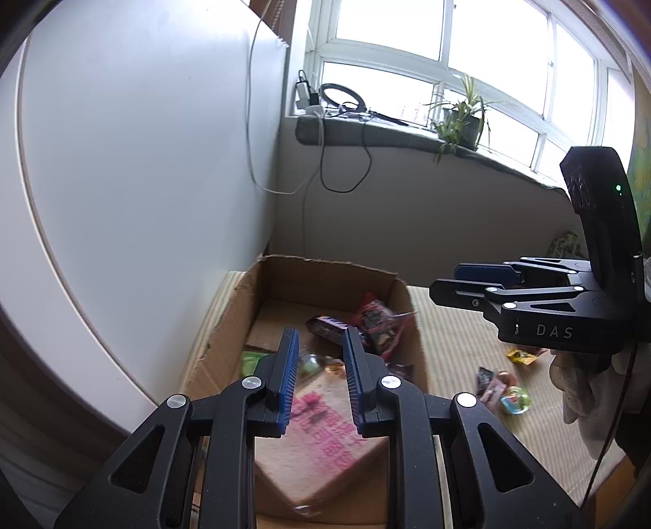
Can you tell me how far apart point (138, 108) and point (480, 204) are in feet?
2.715

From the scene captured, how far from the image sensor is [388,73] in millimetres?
1013

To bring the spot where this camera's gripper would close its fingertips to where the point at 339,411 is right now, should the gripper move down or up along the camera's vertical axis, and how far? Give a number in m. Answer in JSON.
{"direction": "down", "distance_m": 0.072}

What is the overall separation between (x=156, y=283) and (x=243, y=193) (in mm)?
254

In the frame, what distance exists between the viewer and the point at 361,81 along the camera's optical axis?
3.465 ft

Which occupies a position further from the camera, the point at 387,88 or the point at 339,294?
the point at 387,88

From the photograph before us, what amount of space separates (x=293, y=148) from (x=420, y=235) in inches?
17.70

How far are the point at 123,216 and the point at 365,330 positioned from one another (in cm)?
23.4

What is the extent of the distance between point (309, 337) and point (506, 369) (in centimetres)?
26.5

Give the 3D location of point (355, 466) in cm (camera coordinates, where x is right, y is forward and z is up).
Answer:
(2.4, 13.5, -13.8)

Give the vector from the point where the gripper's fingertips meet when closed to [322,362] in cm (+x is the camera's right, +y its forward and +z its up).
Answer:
(0.2, 9.2, -5.1)

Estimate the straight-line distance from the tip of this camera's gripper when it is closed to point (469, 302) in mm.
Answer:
96

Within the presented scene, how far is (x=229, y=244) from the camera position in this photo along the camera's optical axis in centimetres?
36.1

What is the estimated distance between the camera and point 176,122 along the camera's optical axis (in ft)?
0.526

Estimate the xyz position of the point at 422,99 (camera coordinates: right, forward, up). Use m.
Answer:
(0.573, 1.079, 0.963)

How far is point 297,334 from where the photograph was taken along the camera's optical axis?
0.114 m

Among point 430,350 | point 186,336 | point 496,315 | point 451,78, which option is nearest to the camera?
point 496,315

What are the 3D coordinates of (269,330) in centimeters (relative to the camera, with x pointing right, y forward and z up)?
(-5.6, 26.8, -6.6)

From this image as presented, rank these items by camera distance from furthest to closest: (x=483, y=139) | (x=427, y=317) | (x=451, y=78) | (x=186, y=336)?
(x=451, y=78), (x=483, y=139), (x=427, y=317), (x=186, y=336)

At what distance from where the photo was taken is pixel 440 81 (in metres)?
0.972

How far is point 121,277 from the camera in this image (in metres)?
0.131

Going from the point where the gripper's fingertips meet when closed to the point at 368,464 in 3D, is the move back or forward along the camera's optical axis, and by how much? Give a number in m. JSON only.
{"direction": "forward", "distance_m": 0.022}

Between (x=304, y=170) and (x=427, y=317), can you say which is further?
(x=304, y=170)

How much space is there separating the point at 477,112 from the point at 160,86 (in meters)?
0.788

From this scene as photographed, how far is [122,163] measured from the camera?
0.112 metres

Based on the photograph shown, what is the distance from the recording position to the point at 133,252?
0.469 ft

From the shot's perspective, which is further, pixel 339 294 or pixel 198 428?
pixel 339 294
